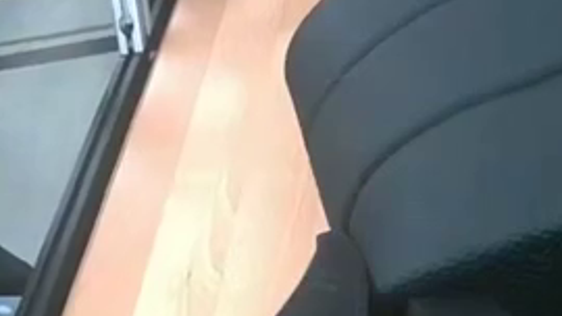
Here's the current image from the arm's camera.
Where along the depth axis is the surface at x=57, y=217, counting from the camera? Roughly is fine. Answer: 0.41 meters
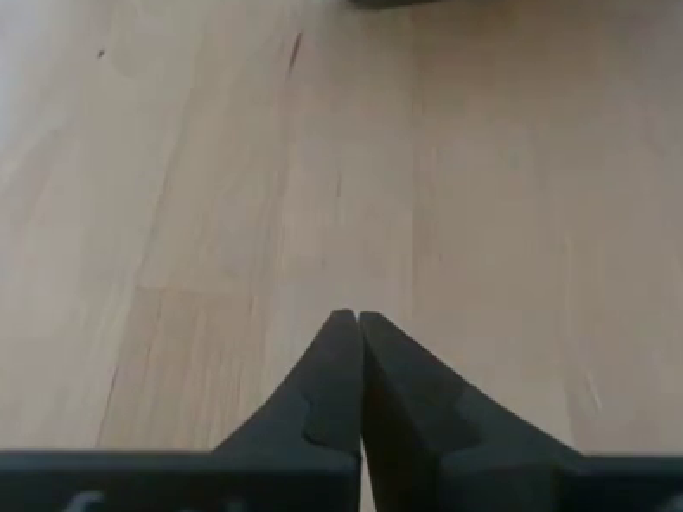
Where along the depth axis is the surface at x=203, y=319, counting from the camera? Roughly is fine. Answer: 0.18 meters
